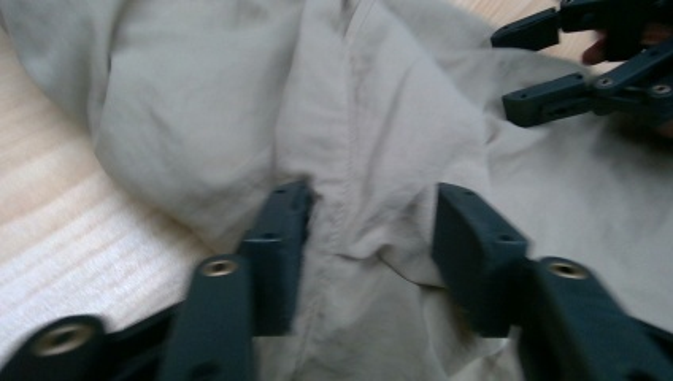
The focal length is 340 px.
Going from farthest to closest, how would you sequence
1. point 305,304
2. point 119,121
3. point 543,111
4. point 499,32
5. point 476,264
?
1. point 499,32
2. point 543,111
3. point 119,121
4. point 305,304
5. point 476,264

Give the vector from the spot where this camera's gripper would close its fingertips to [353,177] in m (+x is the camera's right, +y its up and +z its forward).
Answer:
(-0.003, 0.012, 0.039)

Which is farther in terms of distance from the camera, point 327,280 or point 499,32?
point 499,32

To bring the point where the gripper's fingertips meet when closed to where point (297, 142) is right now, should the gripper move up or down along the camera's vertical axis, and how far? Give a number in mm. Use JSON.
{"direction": "up", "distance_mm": 26}

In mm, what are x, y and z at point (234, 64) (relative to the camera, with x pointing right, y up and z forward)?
(-51, 63, 173)

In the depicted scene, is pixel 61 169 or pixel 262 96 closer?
pixel 61 169

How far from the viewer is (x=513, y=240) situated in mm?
76

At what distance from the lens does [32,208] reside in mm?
123

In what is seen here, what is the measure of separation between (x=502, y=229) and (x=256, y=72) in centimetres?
14.0

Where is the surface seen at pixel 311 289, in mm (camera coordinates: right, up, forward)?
(-8, -32, 111)

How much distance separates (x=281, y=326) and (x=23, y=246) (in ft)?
0.328

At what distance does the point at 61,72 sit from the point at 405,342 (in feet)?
0.565

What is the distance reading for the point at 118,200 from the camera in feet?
0.424

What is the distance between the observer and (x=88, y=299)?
11.4 centimetres

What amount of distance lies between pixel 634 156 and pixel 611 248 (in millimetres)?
69

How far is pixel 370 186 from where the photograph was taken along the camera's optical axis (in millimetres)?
150

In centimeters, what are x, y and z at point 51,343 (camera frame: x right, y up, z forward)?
(-4.8, -2.6, 5.8)

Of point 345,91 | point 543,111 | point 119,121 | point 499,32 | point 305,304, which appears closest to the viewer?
point 305,304

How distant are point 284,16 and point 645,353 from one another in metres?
0.204

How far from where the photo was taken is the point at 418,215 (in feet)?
0.447

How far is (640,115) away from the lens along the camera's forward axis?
0.544 ft

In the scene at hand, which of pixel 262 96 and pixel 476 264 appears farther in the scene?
pixel 262 96

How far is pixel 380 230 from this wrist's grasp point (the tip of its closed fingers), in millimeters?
27

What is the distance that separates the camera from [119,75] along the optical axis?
147 millimetres

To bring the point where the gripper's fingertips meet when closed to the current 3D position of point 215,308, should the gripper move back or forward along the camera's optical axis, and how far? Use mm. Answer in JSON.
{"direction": "back", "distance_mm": 54}

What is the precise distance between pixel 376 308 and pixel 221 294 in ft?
0.226

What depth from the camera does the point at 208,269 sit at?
2.77 inches
